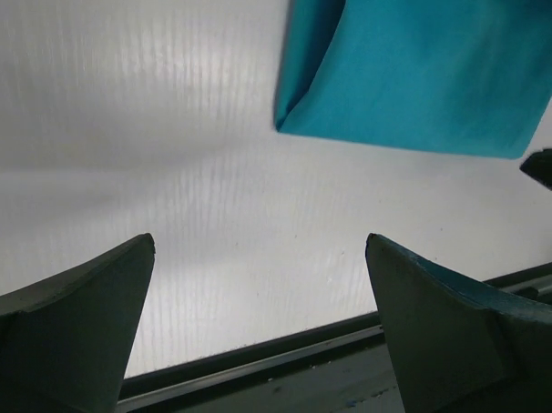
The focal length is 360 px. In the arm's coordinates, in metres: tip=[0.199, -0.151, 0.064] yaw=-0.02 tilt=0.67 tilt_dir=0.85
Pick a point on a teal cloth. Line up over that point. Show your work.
Teal cloth: at (423, 63)
Going straight down, the gripper lands at: (212, 199)
Gap right in the picture ≈ 0.123 m
Gap up in the picture ≈ 0.067 m
Picture right, in the arm's axes = (cos(yaw), sin(yaw)) = (cos(-0.02), sin(-0.02)) = (1.000, -0.020)
Picture up, in the arm's axes = (-sin(yaw), cos(yaw)) = (0.020, 1.000)
Move = gap right * picture right + gap up * picture up = 0.123 * (1.000, -0.020) + 0.067 * (0.020, 1.000) = (0.124, 0.065) m
Target = tip + move = (0.199, -0.151) + (0.124, 0.065) = (0.323, -0.086) m
Length of the move = sqrt(0.124^2 + 0.065^2) = 0.140 m
Lined up before moving (within 0.02 m)? 0.140 >= 0.02, so no
